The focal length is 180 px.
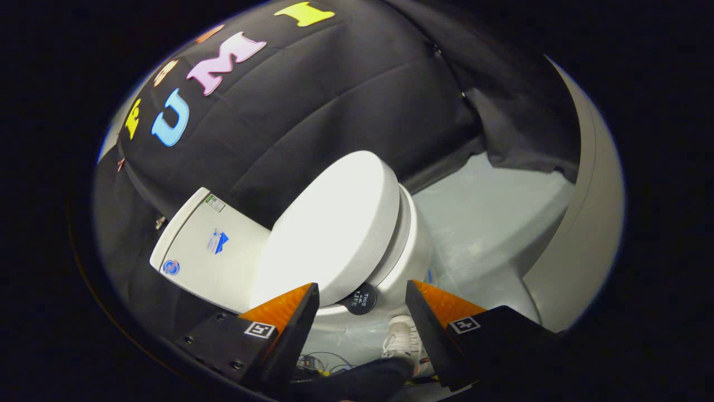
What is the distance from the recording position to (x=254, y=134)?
0.593 m

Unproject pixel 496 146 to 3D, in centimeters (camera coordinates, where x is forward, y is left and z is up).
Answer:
(55.1, -54.2, 28.9)

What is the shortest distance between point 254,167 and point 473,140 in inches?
39.87

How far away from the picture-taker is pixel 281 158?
687mm

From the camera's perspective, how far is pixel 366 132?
659 millimetres

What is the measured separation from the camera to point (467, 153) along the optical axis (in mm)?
722

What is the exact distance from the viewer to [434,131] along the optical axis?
672 millimetres

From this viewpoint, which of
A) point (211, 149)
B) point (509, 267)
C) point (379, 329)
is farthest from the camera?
point (211, 149)

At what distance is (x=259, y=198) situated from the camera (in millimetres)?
798

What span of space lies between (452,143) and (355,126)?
1.462 feet

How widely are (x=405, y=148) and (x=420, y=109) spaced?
0.207 m

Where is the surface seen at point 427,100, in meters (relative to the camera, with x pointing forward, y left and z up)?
(0.575, -0.261, 0.495)

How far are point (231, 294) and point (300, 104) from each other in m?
0.731

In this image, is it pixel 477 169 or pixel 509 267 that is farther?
pixel 477 169

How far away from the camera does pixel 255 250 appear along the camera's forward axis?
471 millimetres

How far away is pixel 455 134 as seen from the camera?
681 mm

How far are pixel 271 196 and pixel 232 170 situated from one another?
0.823ft

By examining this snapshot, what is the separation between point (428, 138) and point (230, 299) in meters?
0.931

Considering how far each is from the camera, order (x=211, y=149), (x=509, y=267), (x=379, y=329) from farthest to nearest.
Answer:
(x=211, y=149), (x=379, y=329), (x=509, y=267)

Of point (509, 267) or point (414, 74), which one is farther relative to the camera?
point (414, 74)

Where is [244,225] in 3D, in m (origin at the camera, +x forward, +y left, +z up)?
(0.502, 0.381, -0.063)

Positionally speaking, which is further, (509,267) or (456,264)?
(456,264)

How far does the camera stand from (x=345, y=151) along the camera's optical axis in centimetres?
70.4
